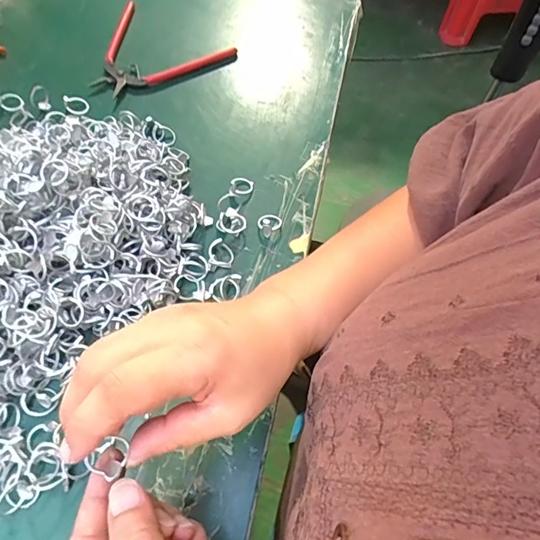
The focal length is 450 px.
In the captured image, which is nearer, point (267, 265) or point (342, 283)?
point (342, 283)

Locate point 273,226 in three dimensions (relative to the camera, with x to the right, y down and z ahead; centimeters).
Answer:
(0.3, -3.7, 37.9)

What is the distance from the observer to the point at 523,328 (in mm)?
160

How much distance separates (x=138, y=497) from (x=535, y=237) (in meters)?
0.205

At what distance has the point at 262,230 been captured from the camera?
1.217 feet

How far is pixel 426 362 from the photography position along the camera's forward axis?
0.180 m

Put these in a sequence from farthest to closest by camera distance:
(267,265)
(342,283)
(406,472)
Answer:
1. (267,265)
2. (342,283)
3. (406,472)

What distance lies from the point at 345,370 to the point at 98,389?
0.110 metres

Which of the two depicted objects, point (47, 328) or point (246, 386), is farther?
point (47, 328)

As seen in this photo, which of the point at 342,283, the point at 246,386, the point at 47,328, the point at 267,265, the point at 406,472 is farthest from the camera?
the point at 267,265

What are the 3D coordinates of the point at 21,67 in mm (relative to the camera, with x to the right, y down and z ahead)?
(-259, -212, 467)

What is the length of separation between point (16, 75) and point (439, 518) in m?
0.524

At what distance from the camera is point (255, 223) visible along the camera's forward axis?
37.5cm

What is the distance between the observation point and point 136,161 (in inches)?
14.31

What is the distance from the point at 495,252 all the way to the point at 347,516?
0.122 metres

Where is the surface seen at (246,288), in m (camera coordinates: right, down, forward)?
(-0.018, 0.014, 0.353)

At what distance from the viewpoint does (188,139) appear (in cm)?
42.1

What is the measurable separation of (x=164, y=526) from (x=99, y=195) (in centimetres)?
23.5

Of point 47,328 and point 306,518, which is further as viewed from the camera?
point 47,328

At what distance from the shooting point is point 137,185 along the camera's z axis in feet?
1.164

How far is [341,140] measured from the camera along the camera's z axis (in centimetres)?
143.4

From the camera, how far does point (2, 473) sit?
0.943ft

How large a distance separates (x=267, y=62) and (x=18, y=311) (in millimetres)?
337
